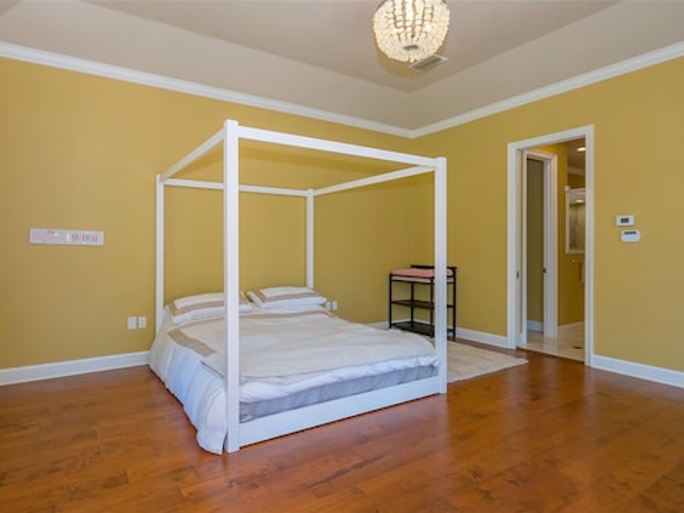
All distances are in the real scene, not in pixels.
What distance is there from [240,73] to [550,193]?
164 inches

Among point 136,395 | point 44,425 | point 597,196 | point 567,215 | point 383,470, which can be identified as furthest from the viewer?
point 567,215

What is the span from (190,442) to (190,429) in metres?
0.17

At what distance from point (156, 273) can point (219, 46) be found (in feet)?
7.00

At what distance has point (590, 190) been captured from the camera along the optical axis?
387cm

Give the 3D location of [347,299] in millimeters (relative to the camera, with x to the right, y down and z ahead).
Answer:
(68, 545, 5143)

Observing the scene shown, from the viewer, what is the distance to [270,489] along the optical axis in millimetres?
1860

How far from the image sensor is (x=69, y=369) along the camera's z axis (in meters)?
3.42

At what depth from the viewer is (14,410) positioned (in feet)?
8.77

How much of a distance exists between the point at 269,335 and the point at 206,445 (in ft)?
3.45

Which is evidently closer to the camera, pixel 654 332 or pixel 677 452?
pixel 677 452

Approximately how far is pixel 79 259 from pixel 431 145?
428 centimetres

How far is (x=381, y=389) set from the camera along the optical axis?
283 centimetres

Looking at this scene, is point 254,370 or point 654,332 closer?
point 254,370

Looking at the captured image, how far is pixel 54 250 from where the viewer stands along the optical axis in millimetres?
3370

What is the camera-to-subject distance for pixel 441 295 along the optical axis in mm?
3116

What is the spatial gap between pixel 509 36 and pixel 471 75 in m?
0.70

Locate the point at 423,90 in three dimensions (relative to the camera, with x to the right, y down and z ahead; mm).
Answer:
(917, -1872, 4606)

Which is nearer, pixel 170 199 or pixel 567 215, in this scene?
pixel 170 199

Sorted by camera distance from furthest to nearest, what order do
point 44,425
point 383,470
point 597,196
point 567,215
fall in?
point 567,215 → point 597,196 → point 44,425 → point 383,470

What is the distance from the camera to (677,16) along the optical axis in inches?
119

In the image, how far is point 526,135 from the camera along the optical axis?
4.39 metres

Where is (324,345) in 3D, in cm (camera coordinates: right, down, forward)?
(-12, 63, 289)
